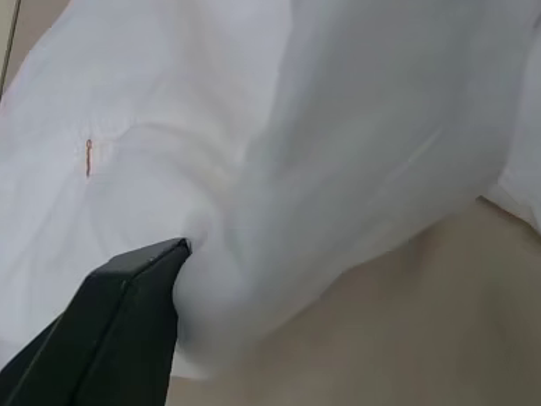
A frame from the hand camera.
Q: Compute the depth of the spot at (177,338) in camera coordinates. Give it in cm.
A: About 9 centimeters
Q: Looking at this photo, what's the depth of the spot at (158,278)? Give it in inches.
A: About 3 inches
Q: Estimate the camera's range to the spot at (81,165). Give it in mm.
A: About 150 millimeters
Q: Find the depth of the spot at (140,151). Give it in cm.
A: About 14 centimeters
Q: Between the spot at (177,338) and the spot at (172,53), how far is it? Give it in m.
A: About 0.09 meters
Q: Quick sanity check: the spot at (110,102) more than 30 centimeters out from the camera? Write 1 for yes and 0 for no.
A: 0
